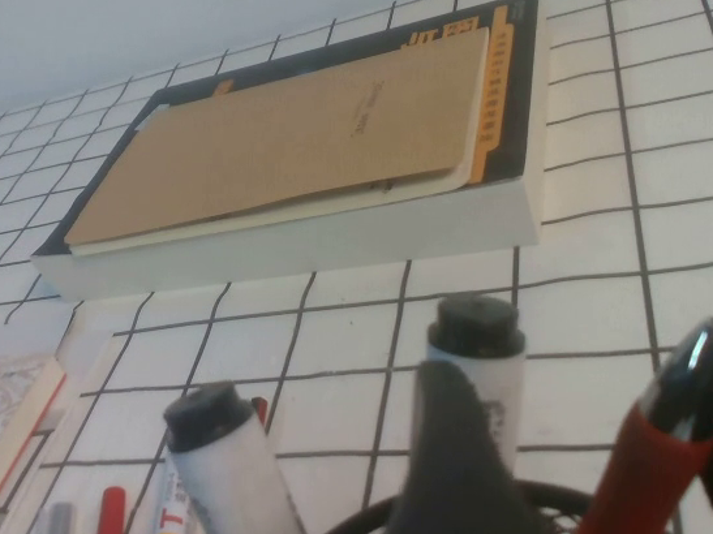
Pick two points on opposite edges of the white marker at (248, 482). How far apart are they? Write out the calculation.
Physical size ≈ 1.4 cm
Edge pixels: (195, 504), (278, 470)
Size in the image = √((278 - 195)² + (504 - 470)²) = 90 px
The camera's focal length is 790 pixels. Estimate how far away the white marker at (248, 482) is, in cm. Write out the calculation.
Depth = focal length · physical size / size in the image = 790 · 1.4 / 90 = 12.3 cm
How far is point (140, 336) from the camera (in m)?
0.398
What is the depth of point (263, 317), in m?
0.371
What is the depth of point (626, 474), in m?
0.114
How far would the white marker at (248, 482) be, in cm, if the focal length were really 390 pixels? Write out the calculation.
Depth = focal length · physical size / size in the image = 390 · 1.4 / 90 = 6.1 cm
